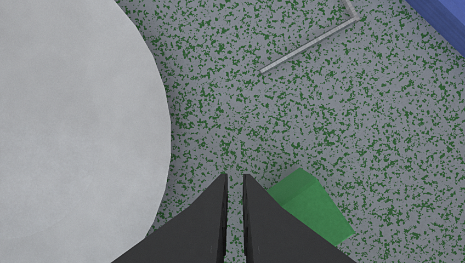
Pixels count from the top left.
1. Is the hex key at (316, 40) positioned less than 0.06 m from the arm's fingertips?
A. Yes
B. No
B
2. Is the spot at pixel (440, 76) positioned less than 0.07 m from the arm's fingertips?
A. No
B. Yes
A
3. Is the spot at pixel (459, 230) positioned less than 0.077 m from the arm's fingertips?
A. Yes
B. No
B
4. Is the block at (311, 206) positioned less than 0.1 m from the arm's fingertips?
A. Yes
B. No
A
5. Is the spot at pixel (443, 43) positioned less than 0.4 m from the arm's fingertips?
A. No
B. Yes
B
